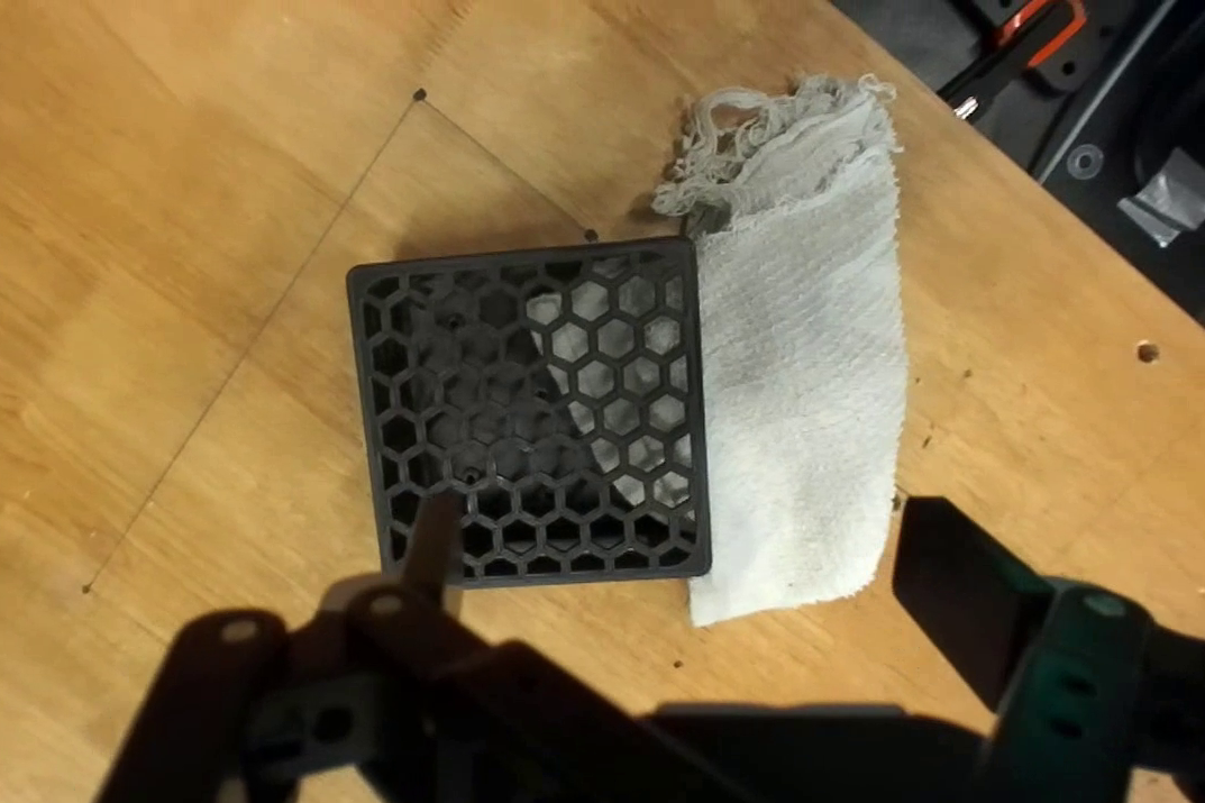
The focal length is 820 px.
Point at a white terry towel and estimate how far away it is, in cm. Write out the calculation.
Location: (781, 175)
Edge pixels: (768, 95), (814, 601)
Size in pixels = √((814 − 768)² + (601 − 95)²) = 508 px
Actual size ≈ 22.3 cm
Depth = focal length × actual size / size in pixels = 820 × 22.3 / 508 = 36.0 cm
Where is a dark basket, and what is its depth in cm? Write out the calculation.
Location: (527, 349)
Edge pixels: (366, 434), (702, 404)
Size in pixels = √((702 − 366)² + (434 − 404)²) = 337 px
Actual size ≈ 13.4 cm
Depth = focal length × actual size / size in pixels = 820 × 13.4 / 337 = 32.6 cm
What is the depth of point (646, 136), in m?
0.38
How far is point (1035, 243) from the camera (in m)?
0.38
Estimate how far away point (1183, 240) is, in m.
0.48
